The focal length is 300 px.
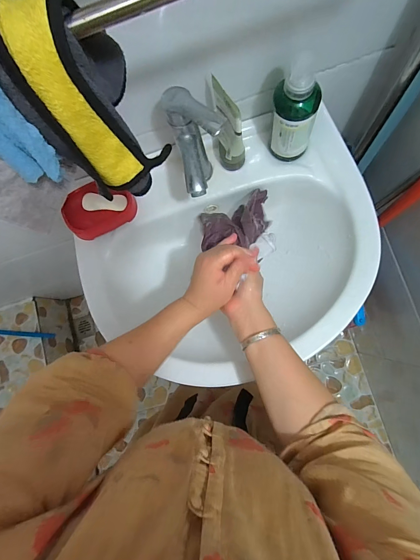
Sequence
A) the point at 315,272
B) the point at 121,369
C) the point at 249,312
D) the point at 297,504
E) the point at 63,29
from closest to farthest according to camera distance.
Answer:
the point at 63,29
the point at 297,504
the point at 121,369
the point at 249,312
the point at 315,272

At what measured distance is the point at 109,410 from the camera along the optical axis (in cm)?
31.3

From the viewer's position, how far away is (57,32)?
208 millimetres

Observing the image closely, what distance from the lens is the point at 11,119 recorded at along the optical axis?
0.239 m

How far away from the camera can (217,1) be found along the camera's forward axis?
42.5 centimetres

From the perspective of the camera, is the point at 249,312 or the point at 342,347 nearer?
the point at 249,312

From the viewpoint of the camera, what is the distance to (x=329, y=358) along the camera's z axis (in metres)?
1.296

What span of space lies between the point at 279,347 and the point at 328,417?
0.326ft

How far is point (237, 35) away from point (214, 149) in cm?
17.7

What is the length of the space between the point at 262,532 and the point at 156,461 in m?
0.106

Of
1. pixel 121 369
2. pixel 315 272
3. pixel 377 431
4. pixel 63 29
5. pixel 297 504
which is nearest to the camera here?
pixel 63 29

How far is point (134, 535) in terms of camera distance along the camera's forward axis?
19.7cm

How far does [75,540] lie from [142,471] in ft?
0.242

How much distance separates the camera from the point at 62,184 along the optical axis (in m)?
0.382

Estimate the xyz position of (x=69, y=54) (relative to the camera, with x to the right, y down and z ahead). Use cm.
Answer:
(-9.9, -15.9, 21.7)

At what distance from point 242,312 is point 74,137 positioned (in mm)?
290

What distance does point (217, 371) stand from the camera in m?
0.518

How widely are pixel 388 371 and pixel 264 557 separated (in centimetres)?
119.7

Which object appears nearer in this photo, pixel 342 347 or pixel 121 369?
pixel 121 369

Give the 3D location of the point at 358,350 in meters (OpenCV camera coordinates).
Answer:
(0.650, 0.310, 1.283)

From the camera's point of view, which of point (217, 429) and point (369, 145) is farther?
point (369, 145)

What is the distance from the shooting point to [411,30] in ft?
1.627

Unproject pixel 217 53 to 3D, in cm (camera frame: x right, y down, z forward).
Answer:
(1.2, -35.2, 47.4)
